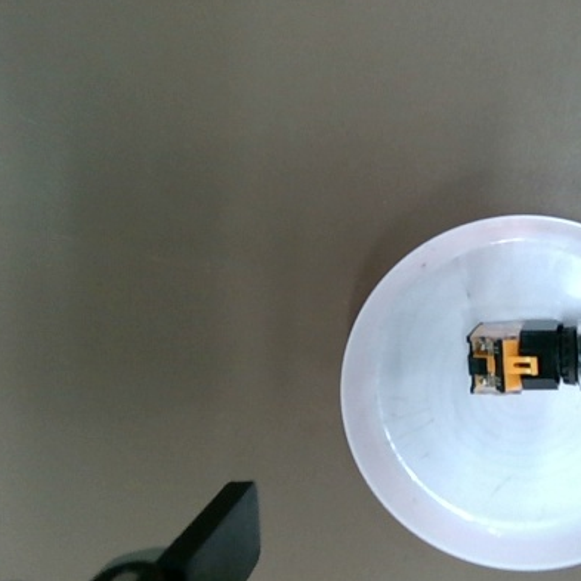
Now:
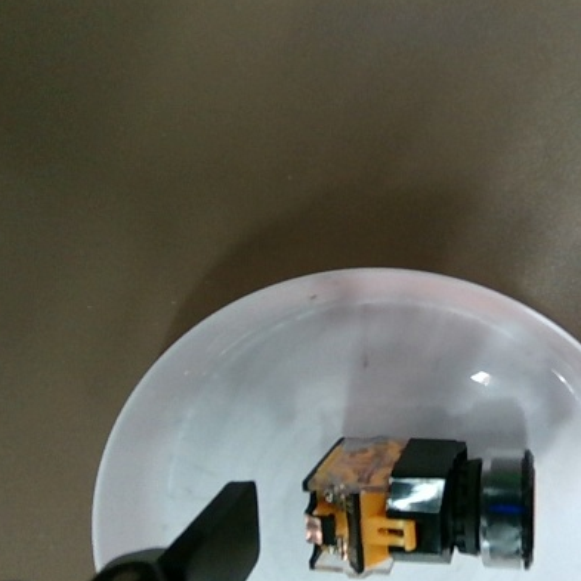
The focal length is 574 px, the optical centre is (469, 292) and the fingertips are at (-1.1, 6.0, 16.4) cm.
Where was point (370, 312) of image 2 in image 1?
[462, 262]
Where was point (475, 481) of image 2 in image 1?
[573, 339]
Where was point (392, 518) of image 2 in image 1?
[522, 355]
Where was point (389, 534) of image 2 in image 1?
[520, 366]
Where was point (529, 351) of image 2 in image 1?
[580, 252]
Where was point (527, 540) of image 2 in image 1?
out of view
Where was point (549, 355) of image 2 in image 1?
out of view
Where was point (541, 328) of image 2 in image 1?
out of view
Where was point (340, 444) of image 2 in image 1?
[480, 325]
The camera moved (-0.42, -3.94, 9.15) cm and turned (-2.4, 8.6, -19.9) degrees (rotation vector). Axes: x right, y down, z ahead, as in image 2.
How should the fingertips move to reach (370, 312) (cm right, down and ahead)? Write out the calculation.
Match in image 1: (462, 262)
Lens distortion: small
With the camera's turn undone = (462, 262) rotated by (2.4, -8.6, 19.9) degrees = (392, 222)
Disparity in y = 222 - 312 = -90 px
Pixels from centre = 222 - 292 = -70 px
Depth = (focal length × move down - pixels from centre × move ahead) / disparity = (574 × (-3.94) - (-70) × 9.15) / (-90) = (-2261.56 - (-640.5)) / (-90) = -1621.06 / (-90) = 18.0 cm
Right of the camera = (x - centre x) × depth / focal length = (370 - 469) × 18.0 / 574 = -3.1 cm
Down from the camera = (y - centre y) × depth / focal length = (312 - 292) × 18.0 / 574 = 0.6 cm
Offset = (right, down, depth) - fingertips = (-3.1, 0.6, 18.0) - (-1.1, 6.0, 16.4) = (-2.0, -5.4, 1.6) cm
Between the fingers? no
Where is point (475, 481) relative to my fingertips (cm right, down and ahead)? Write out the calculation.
Match in image 1: (573, 339)
Lens distortion: small
With the camera's turn undone = (573, 339) rotated by (2.4, -8.6, 19.9) degrees = (470, 332)
Disparity in y = 332 - 481 = -149 px
Pixels from centre = 332 - 292 = 40 px
Depth = (focal length × move down - pixels from centre × move ahead) / disparity = (574 × (-3.94) - 40 × 9.15) / (-149) = (-2261.56 - 366) / (-149) = -2627.56 / (-149) = 17.6 cm
Right of the camera = (x - centre x) × depth / focal length = (475 - 469) × 17.6 / 574 = 0.2 cm
Down from the camera = (y - centre y) × depth / focal length = (481 - 292) × 17.6 / 574 = 5.8 cm
Offset = (right, down, depth) - fingertips = (0.2, 5.8, 17.6) - (-1.1, 6.0, 16.4) = (1.3, -0.2, 1.2) cm
Between the fingers? maybe
